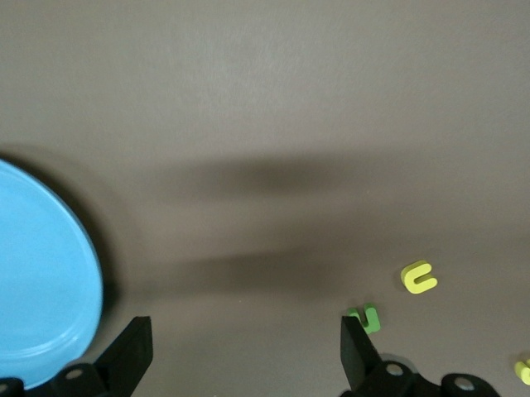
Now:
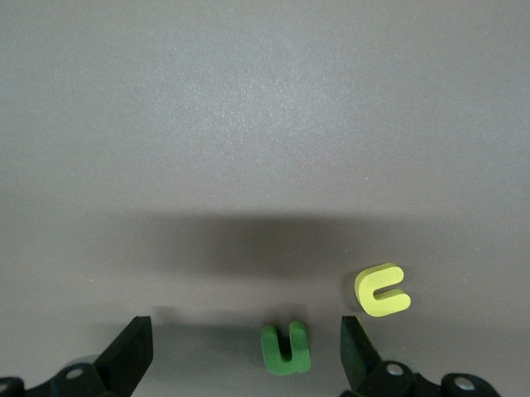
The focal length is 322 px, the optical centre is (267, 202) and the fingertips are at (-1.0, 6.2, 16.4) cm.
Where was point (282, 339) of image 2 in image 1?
[361, 314]
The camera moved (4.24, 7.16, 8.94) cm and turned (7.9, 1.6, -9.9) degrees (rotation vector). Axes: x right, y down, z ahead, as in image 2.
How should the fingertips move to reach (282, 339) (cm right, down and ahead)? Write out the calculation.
Same point in image 1: (361, 314)
Lens distortion: small
Corrected for the turn = (361, 314) rotated by (-7.9, -1.6, 9.9) degrees = (331, 380)
Shift in x = 331 − 282 = 49 px
Pixels from centre = 331 − 267 = 64 px
Depth = (focal length × move right − pixels from centre × move ahead) / shift = (322 × 4.24 − 64 × 8.94) / 49 = (1365.28 − 572.16) / 49 = 793.12 / 49 = 16.2 cm
Right of the camera = (x − centre x) × depth / focal length = (282 − 267) × 16.2 / 322 = 0.8 cm
Down from the camera = (y − centre y) × depth / focal length = (339 − 202) × 16.2 / 322 = 6.9 cm
From the fingertips = (right, down, depth) − fingertips = (0.8, 6.9, 16.2) − (-1.0, 6.2, 16.4) = (1.8, 0.7, -0.2) cm
Between the fingers? yes
